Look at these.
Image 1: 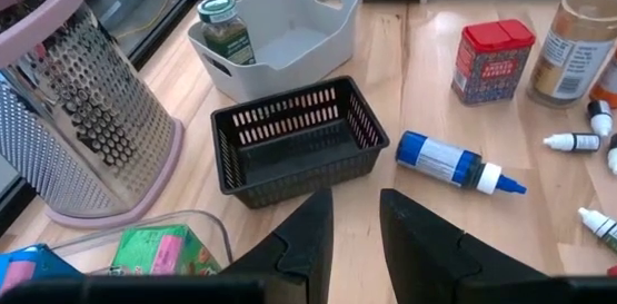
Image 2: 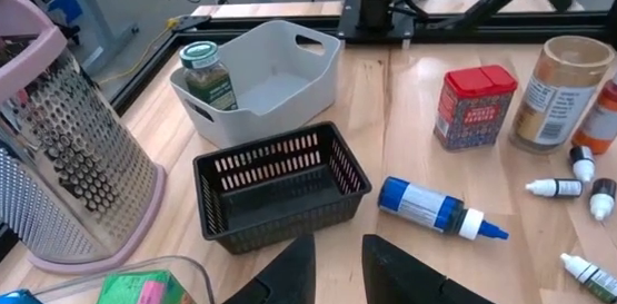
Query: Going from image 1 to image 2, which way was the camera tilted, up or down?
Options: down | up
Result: up
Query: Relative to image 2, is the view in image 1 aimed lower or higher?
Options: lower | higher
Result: lower
